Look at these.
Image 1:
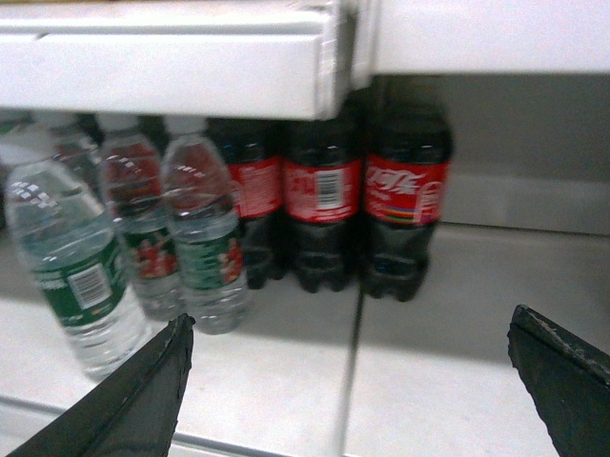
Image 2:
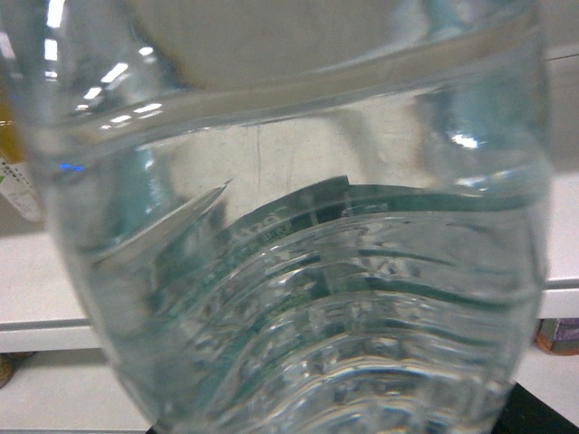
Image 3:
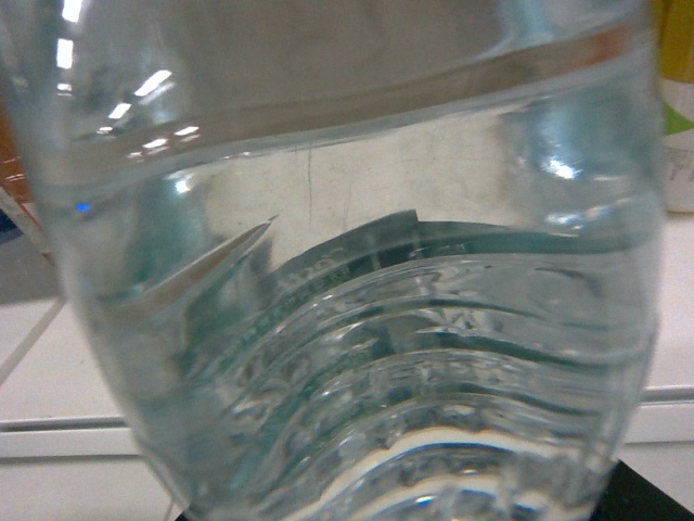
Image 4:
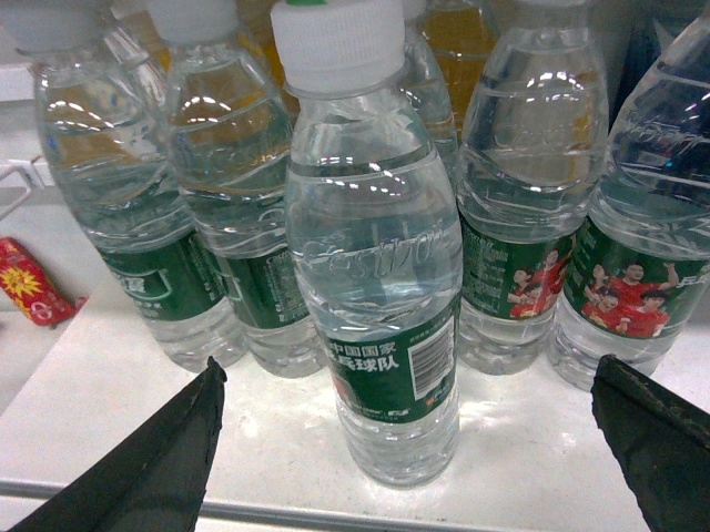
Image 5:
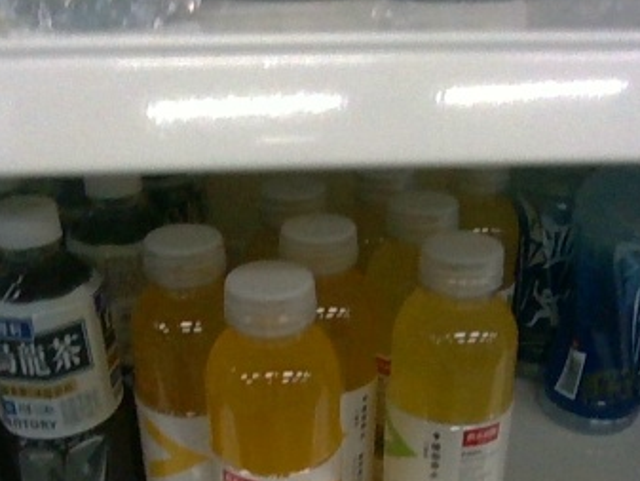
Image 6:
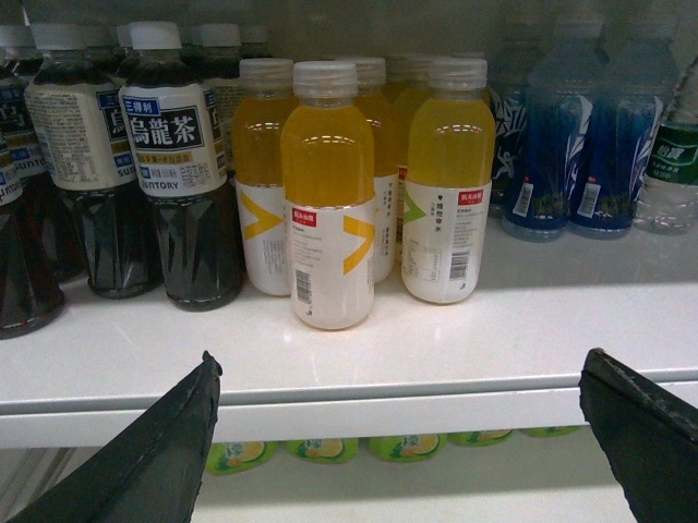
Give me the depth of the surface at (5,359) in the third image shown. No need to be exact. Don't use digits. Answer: Thirty-nine centimetres.
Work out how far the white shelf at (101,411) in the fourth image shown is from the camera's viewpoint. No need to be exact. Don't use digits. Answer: Thirty-one centimetres.
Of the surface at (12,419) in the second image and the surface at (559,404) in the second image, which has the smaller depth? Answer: The surface at (559,404) in the second image.
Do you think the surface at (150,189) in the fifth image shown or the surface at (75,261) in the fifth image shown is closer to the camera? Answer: The surface at (75,261) in the fifth image shown.
